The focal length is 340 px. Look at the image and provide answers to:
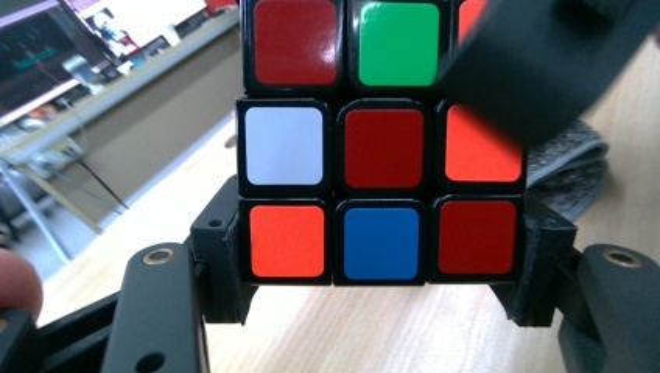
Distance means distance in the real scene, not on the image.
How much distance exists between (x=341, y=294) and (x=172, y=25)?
179.2cm

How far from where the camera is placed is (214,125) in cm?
165.8

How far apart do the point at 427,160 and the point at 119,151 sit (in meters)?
1.575

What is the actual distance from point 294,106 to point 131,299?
4.8cm

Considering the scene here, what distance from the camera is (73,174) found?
50.42 inches

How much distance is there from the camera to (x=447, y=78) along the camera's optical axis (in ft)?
0.224

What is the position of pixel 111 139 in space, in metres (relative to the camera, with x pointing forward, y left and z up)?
(1.349, 0.878, 0.191)

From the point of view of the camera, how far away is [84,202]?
131.8 centimetres

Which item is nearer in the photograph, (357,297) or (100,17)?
(357,297)

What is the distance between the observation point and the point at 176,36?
5.224 feet

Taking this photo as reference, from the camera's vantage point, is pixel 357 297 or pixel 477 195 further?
pixel 357 297

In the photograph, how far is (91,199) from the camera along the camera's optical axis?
133.0 centimetres

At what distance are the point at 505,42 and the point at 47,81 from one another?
1.933 metres

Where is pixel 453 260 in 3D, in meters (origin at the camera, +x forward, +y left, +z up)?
(0.078, -0.029, -0.017)

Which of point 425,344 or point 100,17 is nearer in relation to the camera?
point 425,344

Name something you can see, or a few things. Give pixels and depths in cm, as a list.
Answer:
- cube (380, 146): 7.4 cm

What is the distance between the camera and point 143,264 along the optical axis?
6.9 cm

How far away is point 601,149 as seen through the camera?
185 mm
